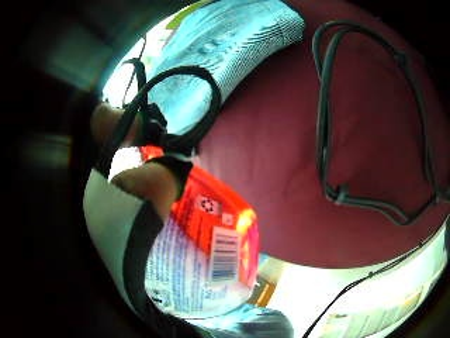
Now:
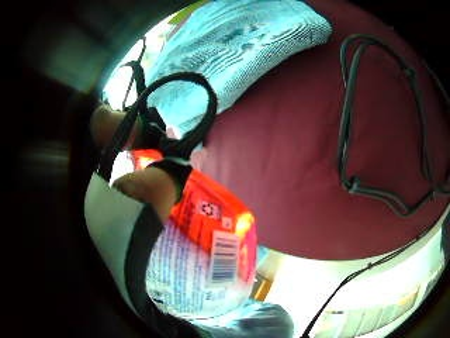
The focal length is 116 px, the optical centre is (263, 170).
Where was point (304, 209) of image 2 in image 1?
[293, 218]
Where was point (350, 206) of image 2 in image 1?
[342, 217]
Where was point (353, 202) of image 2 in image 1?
[343, 212]
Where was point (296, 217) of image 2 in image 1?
[285, 226]
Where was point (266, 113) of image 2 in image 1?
[248, 120]
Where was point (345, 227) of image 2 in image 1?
[337, 238]
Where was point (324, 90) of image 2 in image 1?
[304, 91]
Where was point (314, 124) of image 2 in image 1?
[295, 129]
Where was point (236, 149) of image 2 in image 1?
[224, 157]
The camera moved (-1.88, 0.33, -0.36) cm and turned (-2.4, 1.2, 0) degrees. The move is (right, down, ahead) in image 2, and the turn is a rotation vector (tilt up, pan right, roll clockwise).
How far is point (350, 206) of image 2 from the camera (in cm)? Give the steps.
Match in image 1: (342, 217)
Lens distortion: too large to triangulate
Depth ~ 9.7 cm
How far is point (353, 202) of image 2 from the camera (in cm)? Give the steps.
Match in image 1: (343, 212)
Lens distortion: too large to triangulate
Depth ~ 9.3 cm
